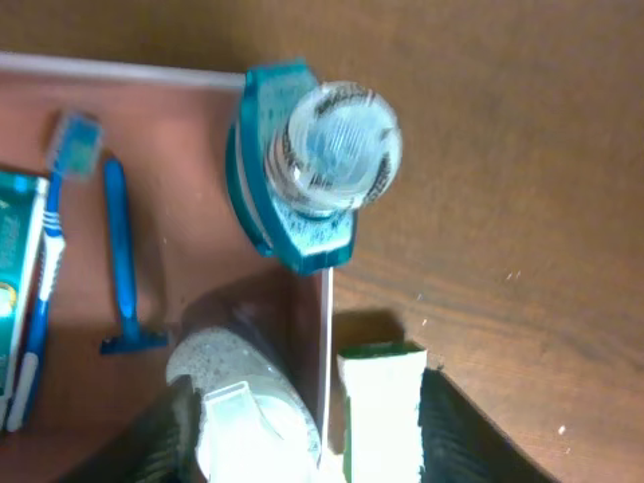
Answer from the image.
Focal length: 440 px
Input: Depth of the spot at (421, 124) from the viewer? Roughly is fine.
Output: 0.31m
Input: Where along the depth axis is the spot at (342, 362), counting from the camera? Roughly is fine.
Output: 0.28m
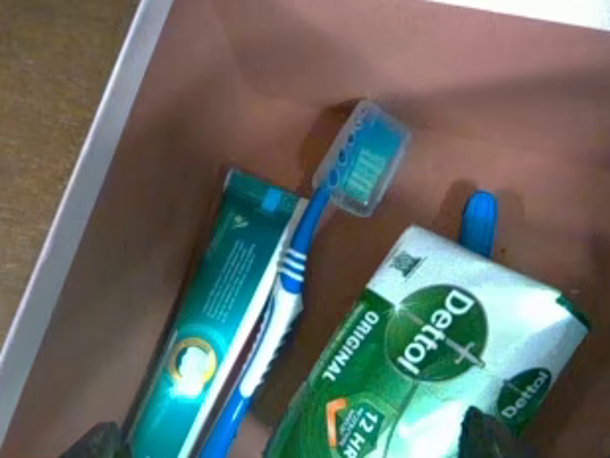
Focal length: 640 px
Input: Depth of the spot at (557, 172) from the viewer? Roughly is fine.
Output: 0.23m
Input: Where along the depth axis is the spot at (399, 74), counting from the camera? Roughly is fine.
Output: 0.20m
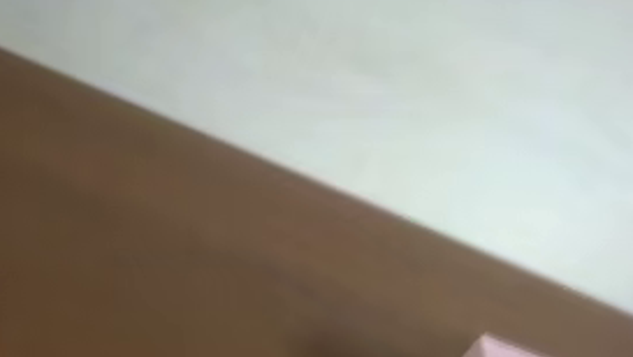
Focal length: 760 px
Input: Depth of the spot at (112, 193) from the viewer? Roughly is fine.
Output: 0.53m
Input: Where along the depth axis is the spot at (284, 110), counting from the camera? Roughly is fine.
Output: 0.66m
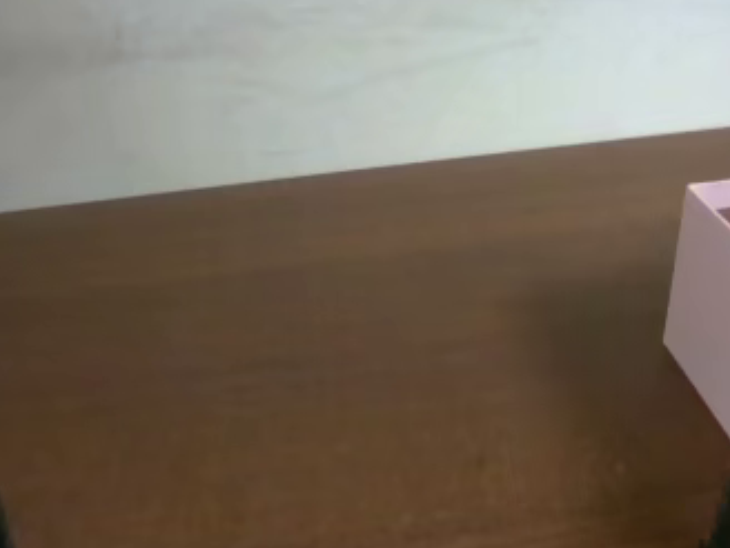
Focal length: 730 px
Input: Depth of the spot at (79, 435) from the viewer? Roughly is fine.
Output: 0.37m
Input: Where along the depth axis is the spot at (61, 130), counting from the camera? Roughly is fine.
Output: 0.59m
